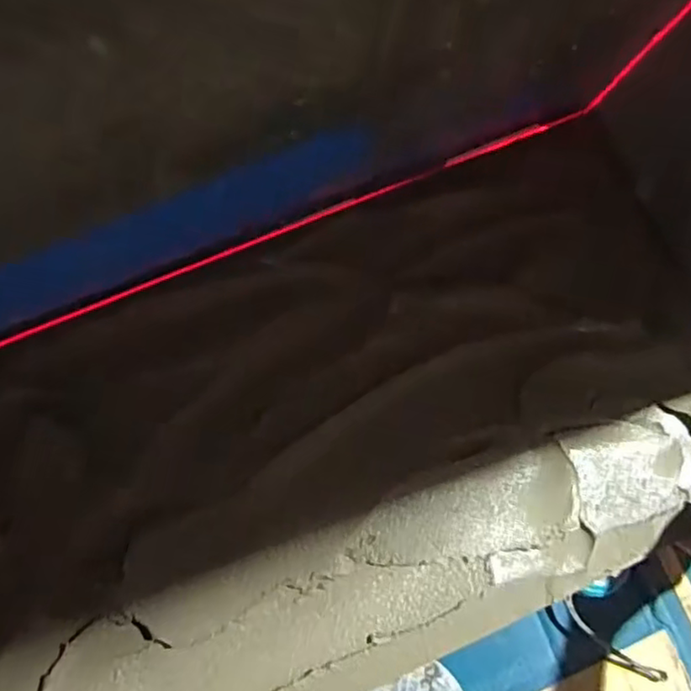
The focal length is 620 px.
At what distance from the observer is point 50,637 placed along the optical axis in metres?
0.473

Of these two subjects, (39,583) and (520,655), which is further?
(520,655)

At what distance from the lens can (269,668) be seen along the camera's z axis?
47.3cm

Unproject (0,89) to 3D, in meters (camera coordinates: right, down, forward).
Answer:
(-0.150, -0.111, 0.266)

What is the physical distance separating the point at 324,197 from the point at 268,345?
15.0cm

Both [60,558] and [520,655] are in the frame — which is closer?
[60,558]

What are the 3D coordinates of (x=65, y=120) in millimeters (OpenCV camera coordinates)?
(-141, -113, 310)

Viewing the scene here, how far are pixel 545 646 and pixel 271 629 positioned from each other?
253mm

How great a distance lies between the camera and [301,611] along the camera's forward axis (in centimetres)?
48.8

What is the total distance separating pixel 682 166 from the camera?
1.758 feet

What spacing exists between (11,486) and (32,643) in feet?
0.411

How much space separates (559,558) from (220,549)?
0.272m

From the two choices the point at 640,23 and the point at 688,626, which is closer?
the point at 640,23

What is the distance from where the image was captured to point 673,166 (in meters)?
0.542

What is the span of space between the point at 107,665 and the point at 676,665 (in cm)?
49.6

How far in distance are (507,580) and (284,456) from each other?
203 mm

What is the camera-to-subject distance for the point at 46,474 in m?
0.518

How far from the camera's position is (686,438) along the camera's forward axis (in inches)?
21.20

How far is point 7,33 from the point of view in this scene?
23.5 cm

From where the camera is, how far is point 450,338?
54.8 centimetres

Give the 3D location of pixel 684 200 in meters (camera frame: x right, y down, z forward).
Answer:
(0.284, -0.121, 0.540)
